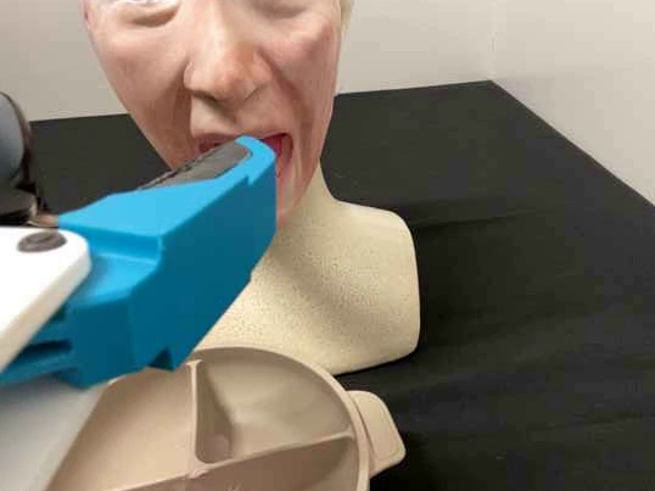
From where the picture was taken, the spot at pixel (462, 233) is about 19.5 inches away.
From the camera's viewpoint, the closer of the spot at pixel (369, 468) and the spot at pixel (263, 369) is the spot at pixel (369, 468).
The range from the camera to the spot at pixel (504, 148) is 25.6 inches.
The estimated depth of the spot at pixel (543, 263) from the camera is 17.3 inches.
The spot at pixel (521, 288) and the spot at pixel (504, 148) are 11.4 inches apart.
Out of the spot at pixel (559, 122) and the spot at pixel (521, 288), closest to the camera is the spot at pixel (521, 288).
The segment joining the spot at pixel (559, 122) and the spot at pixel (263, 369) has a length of 21.5 inches.
